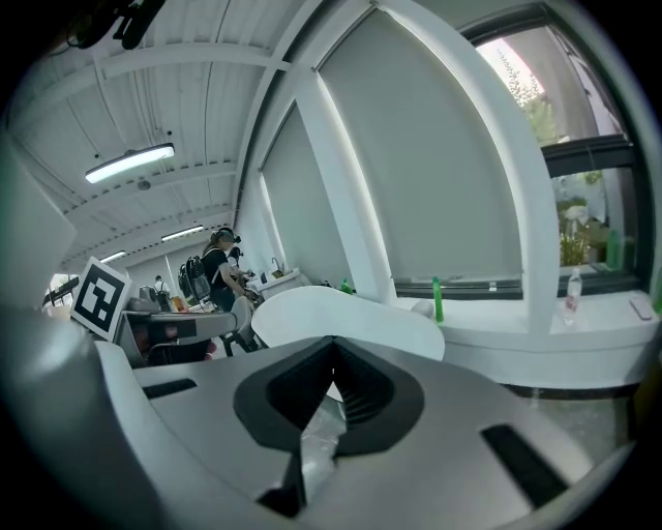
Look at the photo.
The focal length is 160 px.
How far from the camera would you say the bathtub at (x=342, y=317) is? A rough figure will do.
1.2 m.
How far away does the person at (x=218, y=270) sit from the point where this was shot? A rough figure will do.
1.2 m.
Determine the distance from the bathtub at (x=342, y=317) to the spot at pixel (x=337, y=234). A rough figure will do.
0.7 m.
